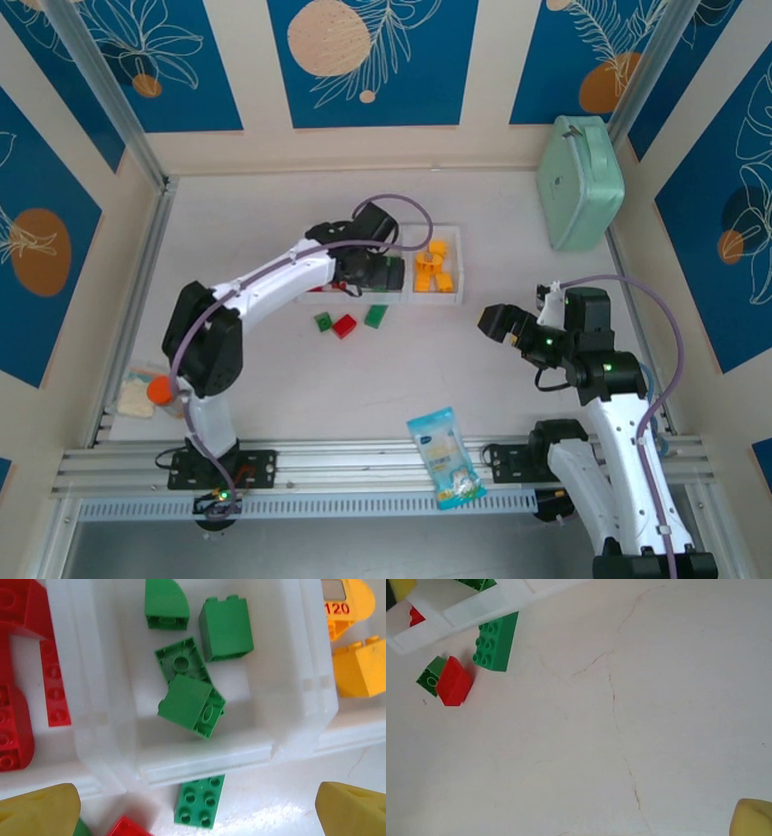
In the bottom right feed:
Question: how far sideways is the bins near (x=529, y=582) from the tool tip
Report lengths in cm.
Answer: 1.6 centimetres left

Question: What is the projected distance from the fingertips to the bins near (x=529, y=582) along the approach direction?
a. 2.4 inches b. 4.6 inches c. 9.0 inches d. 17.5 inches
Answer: c

